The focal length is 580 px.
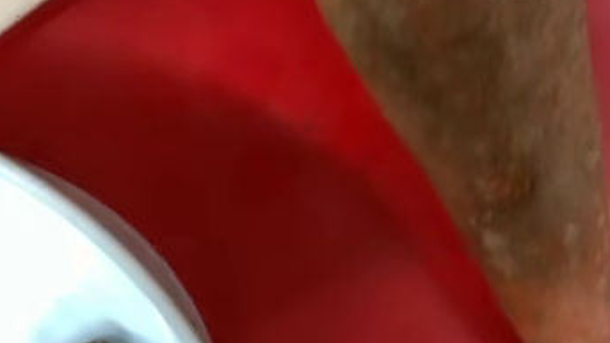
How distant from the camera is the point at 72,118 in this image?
3.83 inches

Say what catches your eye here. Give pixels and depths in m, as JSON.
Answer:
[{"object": "flat red serving tray", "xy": [214, 171], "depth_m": 0.105}, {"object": "orange carrot", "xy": [479, 137], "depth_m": 0.087}]

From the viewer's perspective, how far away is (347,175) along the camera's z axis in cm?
11.1

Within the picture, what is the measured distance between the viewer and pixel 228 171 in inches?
4.16

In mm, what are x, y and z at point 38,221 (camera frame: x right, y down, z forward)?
(-46, 9, 96)

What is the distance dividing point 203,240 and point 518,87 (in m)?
0.06

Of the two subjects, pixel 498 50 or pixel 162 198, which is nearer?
pixel 498 50

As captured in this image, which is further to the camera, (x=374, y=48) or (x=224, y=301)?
(x=224, y=301)

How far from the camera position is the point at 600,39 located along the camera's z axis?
0.384 feet

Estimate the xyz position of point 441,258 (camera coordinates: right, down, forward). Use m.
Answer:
(0.027, 0.018, 0.119)

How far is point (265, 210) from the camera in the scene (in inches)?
4.28

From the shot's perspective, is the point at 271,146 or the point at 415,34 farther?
the point at 271,146

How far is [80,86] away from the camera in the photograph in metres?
0.10

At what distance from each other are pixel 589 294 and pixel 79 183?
0.09 metres

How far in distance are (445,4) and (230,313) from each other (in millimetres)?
68

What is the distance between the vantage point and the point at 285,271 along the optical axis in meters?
0.11

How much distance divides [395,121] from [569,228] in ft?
0.11

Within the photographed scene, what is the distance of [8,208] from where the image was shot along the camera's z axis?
0.10 meters
